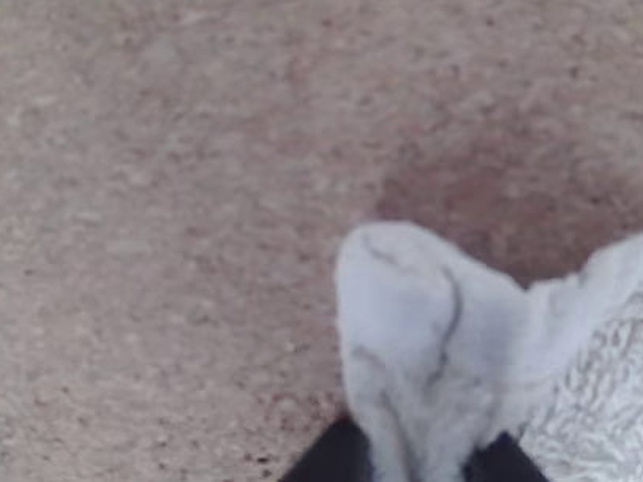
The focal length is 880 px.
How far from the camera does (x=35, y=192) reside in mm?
90

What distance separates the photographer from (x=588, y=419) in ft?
0.368

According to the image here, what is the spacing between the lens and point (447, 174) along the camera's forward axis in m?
0.088

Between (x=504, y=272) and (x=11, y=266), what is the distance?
5.8cm

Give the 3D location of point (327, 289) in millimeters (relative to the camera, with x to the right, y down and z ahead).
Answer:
(1, 5, 94)

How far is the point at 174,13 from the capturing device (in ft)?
0.270

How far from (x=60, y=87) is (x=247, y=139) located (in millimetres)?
21

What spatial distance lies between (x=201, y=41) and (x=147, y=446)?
0.163 feet

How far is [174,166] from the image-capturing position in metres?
0.089

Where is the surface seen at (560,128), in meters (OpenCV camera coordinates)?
(0.024, -0.011, 0.085)

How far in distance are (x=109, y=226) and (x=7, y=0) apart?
28 millimetres

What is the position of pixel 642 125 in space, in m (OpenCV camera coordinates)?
(0.033, -0.012, 0.085)

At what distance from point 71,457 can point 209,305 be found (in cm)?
3.1

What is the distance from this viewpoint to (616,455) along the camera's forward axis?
0.114 metres

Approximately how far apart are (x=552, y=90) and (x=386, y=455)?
5.3 cm

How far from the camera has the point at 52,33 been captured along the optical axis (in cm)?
8.3

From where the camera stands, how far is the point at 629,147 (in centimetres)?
8.6

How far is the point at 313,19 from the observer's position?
82 mm
